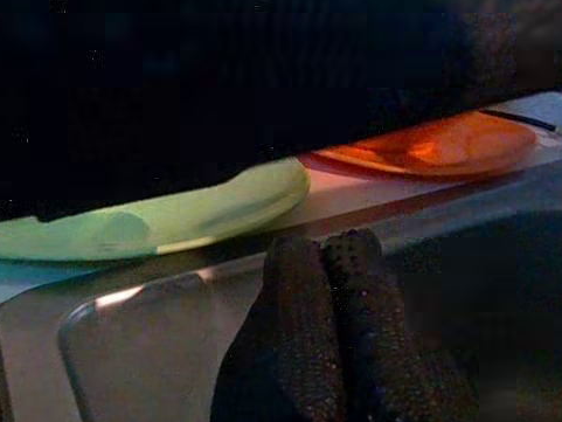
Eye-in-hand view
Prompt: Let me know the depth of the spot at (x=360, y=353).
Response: 63 millimetres

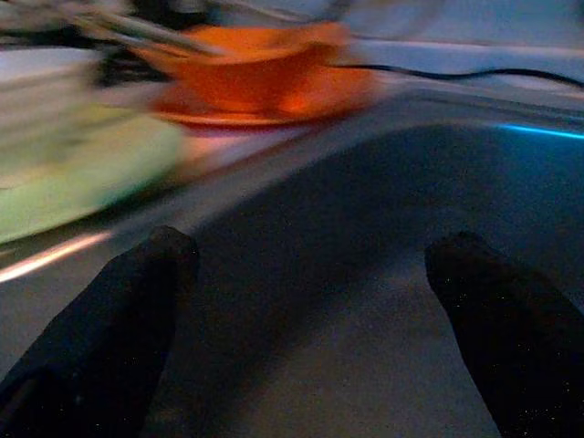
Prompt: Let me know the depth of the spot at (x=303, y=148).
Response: 283 millimetres

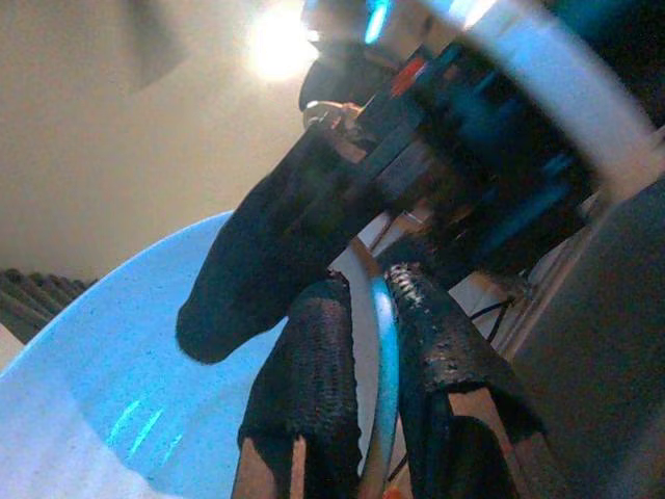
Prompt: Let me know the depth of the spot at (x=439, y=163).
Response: 97 millimetres

